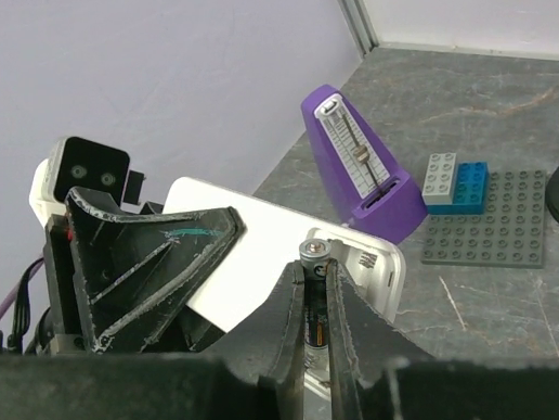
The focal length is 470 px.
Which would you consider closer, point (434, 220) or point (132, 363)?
point (132, 363)

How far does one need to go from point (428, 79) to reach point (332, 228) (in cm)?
64.4

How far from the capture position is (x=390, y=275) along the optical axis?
14.3cm

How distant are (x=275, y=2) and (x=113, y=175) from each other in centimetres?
54.8

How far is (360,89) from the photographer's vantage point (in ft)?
2.600

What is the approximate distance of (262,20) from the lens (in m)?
0.741

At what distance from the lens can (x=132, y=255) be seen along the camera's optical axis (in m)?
0.229

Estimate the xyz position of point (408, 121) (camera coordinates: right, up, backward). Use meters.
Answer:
(0.195, 0.133, -0.688)

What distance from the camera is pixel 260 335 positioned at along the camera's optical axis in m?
0.087

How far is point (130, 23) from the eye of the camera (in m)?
0.619

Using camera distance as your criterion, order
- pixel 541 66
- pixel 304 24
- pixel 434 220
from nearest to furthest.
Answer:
pixel 434 220 < pixel 541 66 < pixel 304 24

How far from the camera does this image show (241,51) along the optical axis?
732 millimetres

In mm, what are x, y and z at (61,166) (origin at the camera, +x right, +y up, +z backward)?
(-126, 25, -283)

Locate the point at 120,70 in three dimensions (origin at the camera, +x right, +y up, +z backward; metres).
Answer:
(-0.203, 0.181, -0.627)

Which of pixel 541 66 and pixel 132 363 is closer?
pixel 132 363

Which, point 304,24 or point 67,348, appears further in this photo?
point 304,24

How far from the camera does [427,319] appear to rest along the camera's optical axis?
1.595ft

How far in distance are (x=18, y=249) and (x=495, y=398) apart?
673mm

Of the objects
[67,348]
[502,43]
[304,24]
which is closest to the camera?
[67,348]

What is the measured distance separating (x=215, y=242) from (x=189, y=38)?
1.816ft

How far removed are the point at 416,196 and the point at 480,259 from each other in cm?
10.6

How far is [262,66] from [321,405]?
523 mm

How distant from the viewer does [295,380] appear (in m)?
0.083
